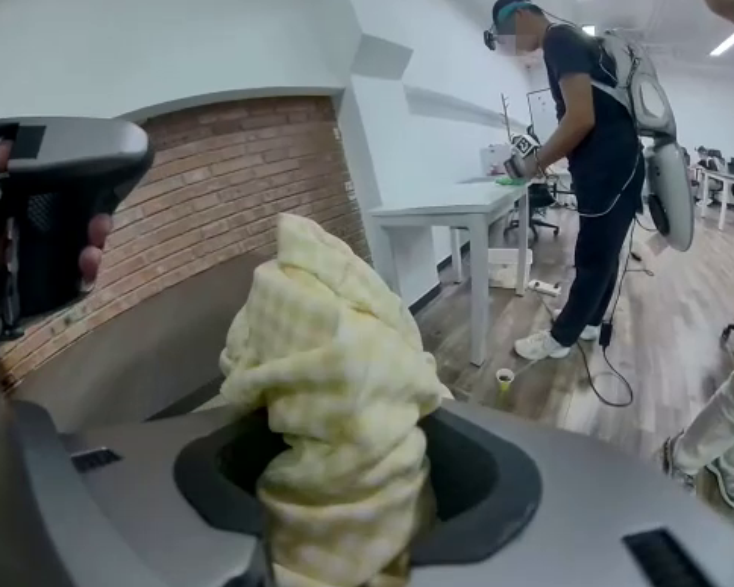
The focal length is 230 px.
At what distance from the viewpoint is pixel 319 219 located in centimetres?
112.3

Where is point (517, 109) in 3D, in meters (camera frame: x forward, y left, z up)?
(2.641, -2.405, 2.834)

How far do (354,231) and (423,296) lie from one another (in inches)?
25.14

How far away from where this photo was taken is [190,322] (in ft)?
1.470

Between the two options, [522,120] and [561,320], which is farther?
[522,120]

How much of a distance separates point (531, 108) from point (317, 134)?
3017mm

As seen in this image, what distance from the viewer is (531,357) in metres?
0.946

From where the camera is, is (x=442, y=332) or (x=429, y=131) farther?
(x=429, y=131)

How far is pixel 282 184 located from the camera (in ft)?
3.136

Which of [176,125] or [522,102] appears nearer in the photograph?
[176,125]

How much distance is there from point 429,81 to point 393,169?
0.956 meters

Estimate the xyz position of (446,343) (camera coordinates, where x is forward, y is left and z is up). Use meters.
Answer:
(1.209, -0.432, -0.273)

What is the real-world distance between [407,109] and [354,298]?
1.503 metres

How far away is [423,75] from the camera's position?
1.237m

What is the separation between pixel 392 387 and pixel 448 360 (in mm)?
1142

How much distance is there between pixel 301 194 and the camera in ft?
3.381

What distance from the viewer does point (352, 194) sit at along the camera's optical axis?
1.231 metres

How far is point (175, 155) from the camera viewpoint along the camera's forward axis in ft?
2.065

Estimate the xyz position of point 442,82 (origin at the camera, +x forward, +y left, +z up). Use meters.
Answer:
(1.378, -0.614, 1.655)

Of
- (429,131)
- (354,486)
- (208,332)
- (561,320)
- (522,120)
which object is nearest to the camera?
(354,486)

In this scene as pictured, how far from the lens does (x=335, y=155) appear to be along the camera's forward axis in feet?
3.631

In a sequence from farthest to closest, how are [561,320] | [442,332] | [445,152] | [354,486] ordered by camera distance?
1. [445,152]
2. [442,332]
3. [561,320]
4. [354,486]

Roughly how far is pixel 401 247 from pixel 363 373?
1267mm
